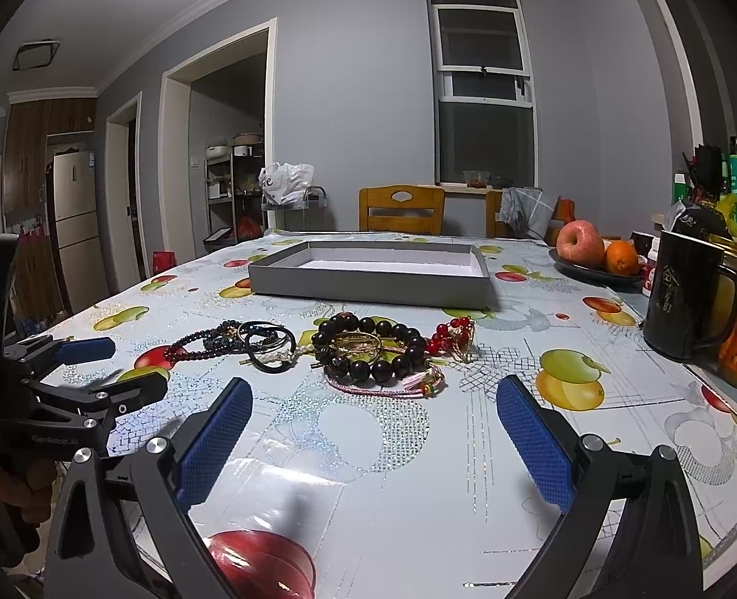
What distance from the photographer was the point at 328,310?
0.33 metres

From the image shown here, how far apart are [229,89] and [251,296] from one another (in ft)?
10.33

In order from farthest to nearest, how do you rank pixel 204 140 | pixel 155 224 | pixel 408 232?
pixel 204 140 > pixel 155 224 > pixel 408 232

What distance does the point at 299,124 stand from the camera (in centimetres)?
147.8

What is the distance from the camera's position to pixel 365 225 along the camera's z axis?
1466 mm

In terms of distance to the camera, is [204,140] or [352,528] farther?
[204,140]

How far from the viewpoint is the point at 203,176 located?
2362 millimetres

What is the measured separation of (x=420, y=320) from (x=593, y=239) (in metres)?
0.35

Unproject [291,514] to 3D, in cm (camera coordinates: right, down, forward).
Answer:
(-3.4, 9.3, 10.6)

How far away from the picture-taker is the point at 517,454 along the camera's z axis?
131 mm

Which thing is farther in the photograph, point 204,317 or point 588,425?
point 204,317

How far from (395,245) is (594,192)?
1353mm

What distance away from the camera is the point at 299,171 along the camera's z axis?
136.0 cm

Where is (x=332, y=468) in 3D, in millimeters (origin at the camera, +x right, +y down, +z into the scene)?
(-18, 83, 133)

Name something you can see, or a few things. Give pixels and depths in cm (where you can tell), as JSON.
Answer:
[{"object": "pink cord", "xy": [385, 394]}, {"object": "large dark bead bracelet", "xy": [370, 351]}, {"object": "empty grey shallow box", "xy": [375, 274], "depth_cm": 32.9}, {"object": "black mug", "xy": [687, 299]}, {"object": "apple", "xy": [581, 245], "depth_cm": 40.1}]

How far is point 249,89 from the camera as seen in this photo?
101.19 inches

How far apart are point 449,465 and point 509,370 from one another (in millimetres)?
104

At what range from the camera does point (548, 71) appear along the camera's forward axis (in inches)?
40.70
